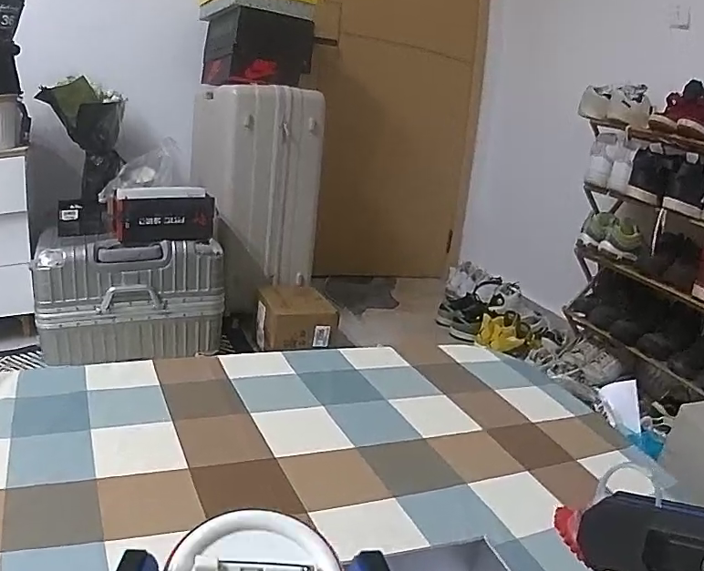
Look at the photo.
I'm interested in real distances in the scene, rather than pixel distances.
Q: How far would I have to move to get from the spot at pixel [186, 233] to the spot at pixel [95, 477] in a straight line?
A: 1.05m
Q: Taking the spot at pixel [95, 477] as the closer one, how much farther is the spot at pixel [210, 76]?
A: 1.39m
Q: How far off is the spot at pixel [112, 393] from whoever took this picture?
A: 0.43m
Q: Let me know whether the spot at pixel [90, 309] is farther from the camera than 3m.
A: no
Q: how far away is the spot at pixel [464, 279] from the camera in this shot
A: 2.22m
